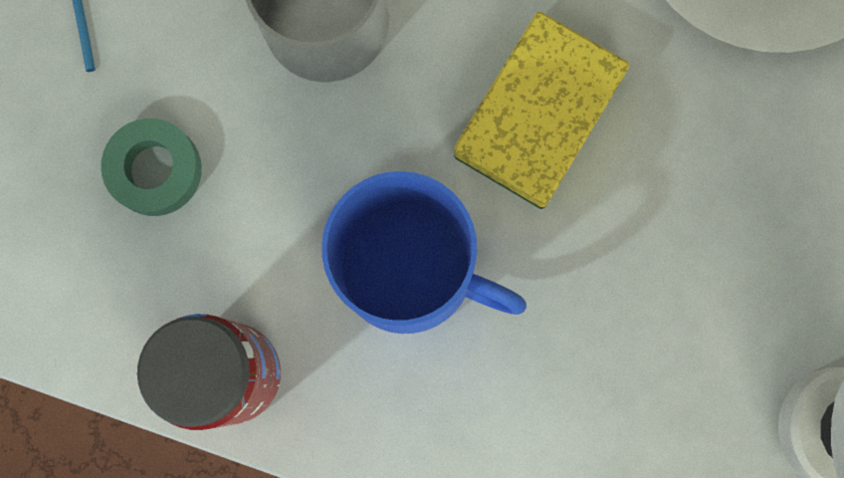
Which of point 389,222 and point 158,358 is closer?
point 158,358

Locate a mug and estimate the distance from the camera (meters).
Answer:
(406, 254), 0.751 meters

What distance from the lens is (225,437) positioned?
29.23 inches

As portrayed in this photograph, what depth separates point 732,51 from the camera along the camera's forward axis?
76.8cm

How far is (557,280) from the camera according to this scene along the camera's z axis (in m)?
0.751

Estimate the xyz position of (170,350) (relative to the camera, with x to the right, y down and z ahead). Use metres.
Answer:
(-0.136, 0.060, 0.627)

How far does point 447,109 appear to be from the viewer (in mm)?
767

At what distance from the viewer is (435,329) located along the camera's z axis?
749 mm

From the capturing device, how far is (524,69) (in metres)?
0.741

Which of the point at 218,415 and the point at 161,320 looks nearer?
the point at 218,415

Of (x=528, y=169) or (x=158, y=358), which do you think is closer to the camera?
(x=158, y=358)

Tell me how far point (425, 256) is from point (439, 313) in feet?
0.356

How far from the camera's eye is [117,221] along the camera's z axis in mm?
762

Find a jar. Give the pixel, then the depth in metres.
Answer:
(207,372), 0.625 metres

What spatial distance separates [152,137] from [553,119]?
25.9 centimetres

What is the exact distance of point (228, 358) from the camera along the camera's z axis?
626 mm

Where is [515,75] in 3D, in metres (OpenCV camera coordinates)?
(0.060, -0.105, 0.740)

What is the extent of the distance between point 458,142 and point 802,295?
243 mm

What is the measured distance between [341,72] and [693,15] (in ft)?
0.764
